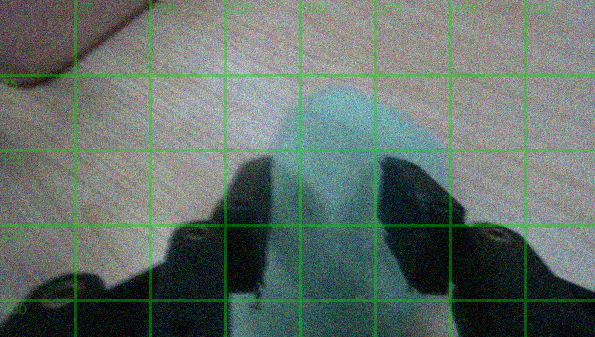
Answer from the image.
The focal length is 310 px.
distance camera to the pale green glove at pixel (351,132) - 13 cm
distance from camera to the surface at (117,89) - 16 cm
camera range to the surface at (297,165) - 12 cm
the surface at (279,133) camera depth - 15 cm
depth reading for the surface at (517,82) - 15 cm
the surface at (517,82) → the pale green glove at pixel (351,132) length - 9 cm
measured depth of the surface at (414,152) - 12 cm
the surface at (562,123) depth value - 14 cm
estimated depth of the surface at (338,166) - 12 cm
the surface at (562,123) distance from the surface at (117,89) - 22 cm
